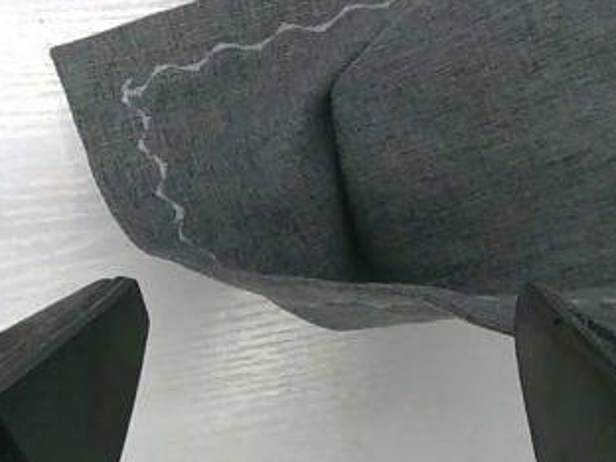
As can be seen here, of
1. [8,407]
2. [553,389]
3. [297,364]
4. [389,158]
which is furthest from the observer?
[297,364]

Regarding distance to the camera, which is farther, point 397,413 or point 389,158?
point 397,413

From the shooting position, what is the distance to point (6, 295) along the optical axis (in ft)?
0.849

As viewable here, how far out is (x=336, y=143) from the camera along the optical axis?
0.849 feet

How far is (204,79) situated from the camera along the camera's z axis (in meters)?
0.255

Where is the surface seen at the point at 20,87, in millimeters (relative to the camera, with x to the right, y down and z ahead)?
(-93, -46, 250)

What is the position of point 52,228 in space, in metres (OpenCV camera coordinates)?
(-0.085, -0.001, 0.257)

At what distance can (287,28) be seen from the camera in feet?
0.829

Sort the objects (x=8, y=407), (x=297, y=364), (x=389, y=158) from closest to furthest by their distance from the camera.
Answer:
(x=8, y=407)
(x=389, y=158)
(x=297, y=364)

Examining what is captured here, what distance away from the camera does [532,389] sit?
131 millimetres

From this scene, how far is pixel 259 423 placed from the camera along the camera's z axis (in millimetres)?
275

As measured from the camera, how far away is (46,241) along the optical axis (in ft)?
0.845

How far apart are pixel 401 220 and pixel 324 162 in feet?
0.121

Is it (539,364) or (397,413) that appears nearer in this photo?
(539,364)

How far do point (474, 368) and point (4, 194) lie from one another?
0.573ft

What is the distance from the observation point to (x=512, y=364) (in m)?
0.284

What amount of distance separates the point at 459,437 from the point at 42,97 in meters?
0.190

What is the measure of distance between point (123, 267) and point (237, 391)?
0.059m

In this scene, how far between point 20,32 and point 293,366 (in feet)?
0.471

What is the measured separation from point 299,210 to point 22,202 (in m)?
0.091

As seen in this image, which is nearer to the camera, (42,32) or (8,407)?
(8,407)

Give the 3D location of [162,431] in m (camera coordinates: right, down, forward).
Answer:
(-0.051, 0.070, 0.271)

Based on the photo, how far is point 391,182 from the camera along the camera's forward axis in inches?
9.39
